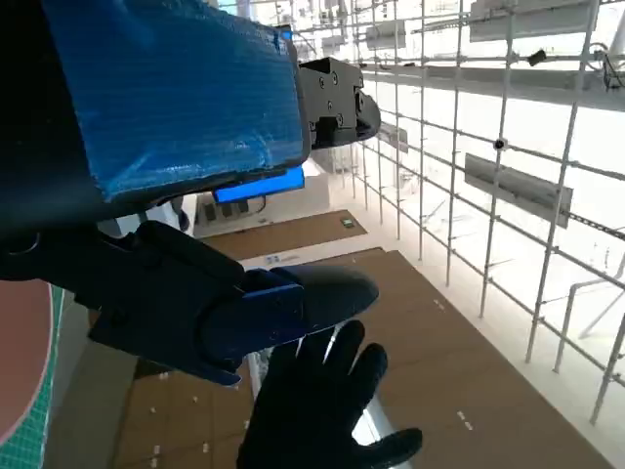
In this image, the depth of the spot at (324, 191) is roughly four hundred ninety-one centimetres.
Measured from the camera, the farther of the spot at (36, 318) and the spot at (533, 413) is the spot at (533, 413).
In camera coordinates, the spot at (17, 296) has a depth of twenty-seven centimetres.
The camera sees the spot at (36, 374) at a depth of twenty-six centimetres.
